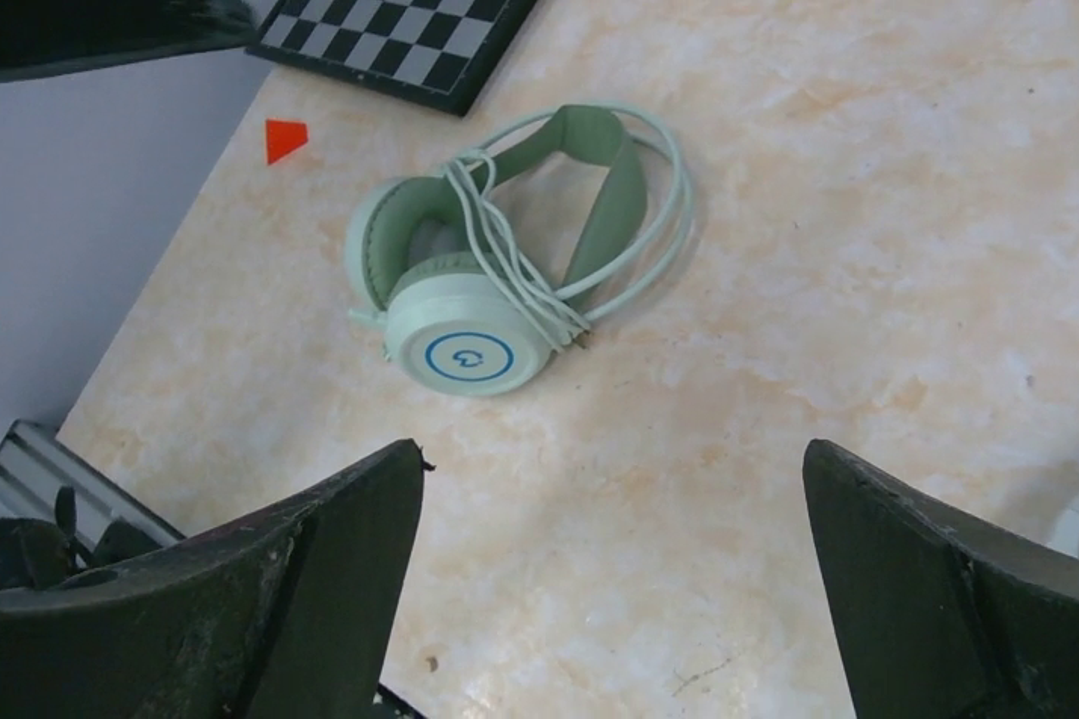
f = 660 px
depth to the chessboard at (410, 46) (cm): 56
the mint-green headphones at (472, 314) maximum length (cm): 21
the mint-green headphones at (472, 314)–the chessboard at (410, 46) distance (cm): 34
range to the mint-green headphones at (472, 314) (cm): 36
